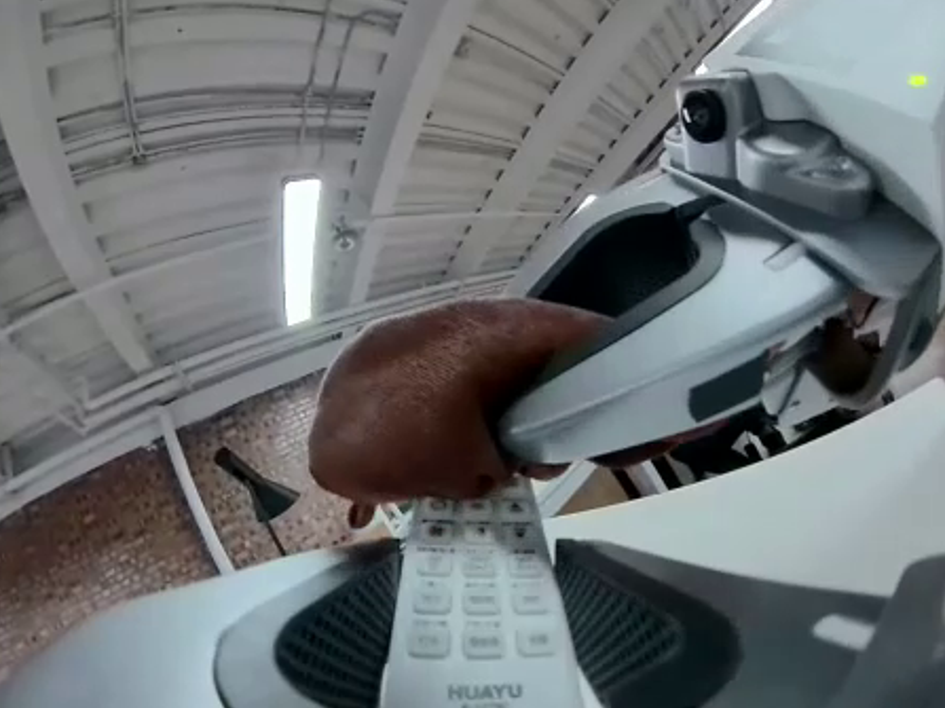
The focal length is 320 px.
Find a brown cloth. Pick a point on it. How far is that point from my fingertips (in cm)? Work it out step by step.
Where the fingertips would meet: pixel (488, 533), depth: about 11.0 cm
Brown cloth: pixel (419, 392), depth: about 8.5 cm
Ahead = object depth - fingertip depth = 8.5 - 11.0 = -2.5 cm
Right of the fingertips: about -2.1 cm
Down from the fingertips: about -5.2 cm
Straight-line distance = sqrt(ahead^2 + right^2 + down^2) = sqrt((-2.5)^2 + (-2.1)^2 + (-5.2)^2) = 6.1 cm
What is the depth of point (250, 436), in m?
2.486
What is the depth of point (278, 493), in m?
0.739
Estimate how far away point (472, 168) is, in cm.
259.1
